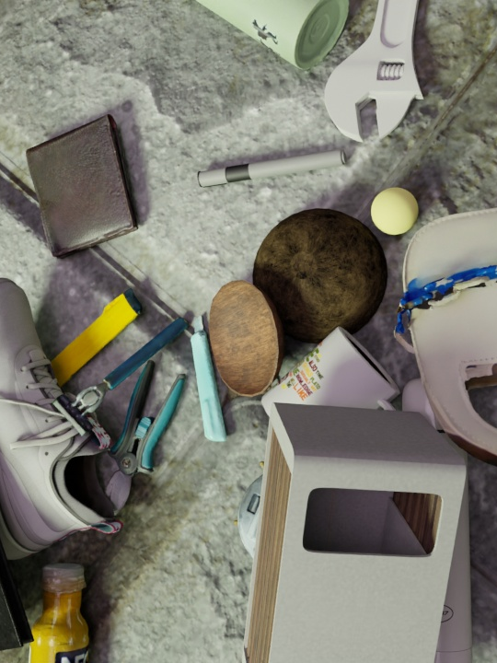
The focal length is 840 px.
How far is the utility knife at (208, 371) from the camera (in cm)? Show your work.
Opposite edges: (195, 315), (216, 442)
True size across the view: about 11.9 cm
Size in pixels = sqrt((216 - 195)^2 + (442 - 315)^2) = 129 px
Depth = focal length * true size / size in pixels = 840 * 11.9 / 129 = 77.5 cm
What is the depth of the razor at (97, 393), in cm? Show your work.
Opposite edges: (182, 317), (80, 426)
True size across the view: about 13.5 cm
Size in pixels = sqrt((182 - 80)^2 + (426 - 317)^2) = 149 px
Depth = focal length * true size / size in pixels = 840 * 13.5 / 149 = 76.1 cm
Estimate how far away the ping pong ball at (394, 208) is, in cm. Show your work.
Opposite edges: (369, 210), (419, 211)
True size across the view: about 4.2 cm
Size in pixels = sqrt((419 - 369)^2 + (211 - 210)^2) = 50 px
Depth = focal length * true size / size in pixels = 840 * 4.2 / 50 = 70.6 cm
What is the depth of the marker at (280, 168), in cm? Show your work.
Opposite edges: (196, 180), (345, 156)
True size across the view: about 14.0 cm
Size in pixels = sqrt((345 - 196)^2 + (180 - 156)^2) = 151 px
Depth = focal length * true size / size in pixels = 840 * 14.0 / 151 = 77.9 cm
